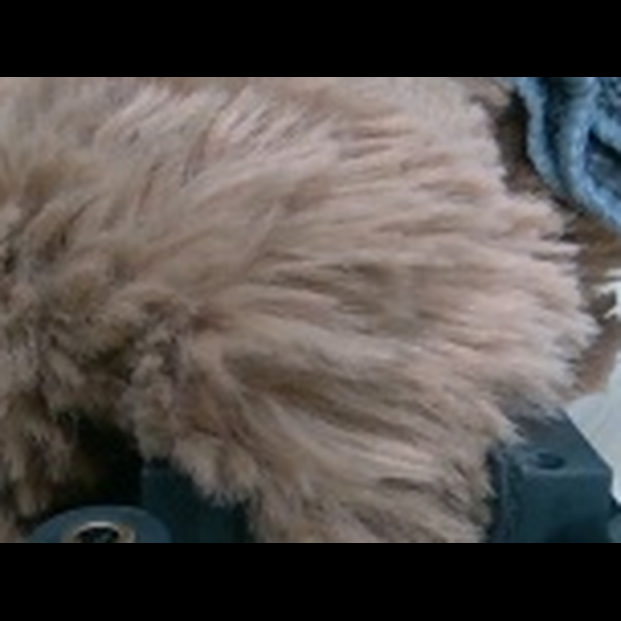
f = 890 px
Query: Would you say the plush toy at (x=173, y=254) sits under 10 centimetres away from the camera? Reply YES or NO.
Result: YES
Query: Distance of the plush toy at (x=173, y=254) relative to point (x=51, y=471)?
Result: 2.4 centimetres
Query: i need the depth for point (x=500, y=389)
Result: 8.5 centimetres
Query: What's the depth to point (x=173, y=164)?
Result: 8.9 centimetres
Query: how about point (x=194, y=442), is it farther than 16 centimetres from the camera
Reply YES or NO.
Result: NO
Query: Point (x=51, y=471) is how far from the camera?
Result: 8.5 centimetres
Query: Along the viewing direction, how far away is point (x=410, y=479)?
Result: 7.9 centimetres
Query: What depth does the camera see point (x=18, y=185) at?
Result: 8.8 centimetres
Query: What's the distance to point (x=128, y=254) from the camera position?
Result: 8.4 centimetres
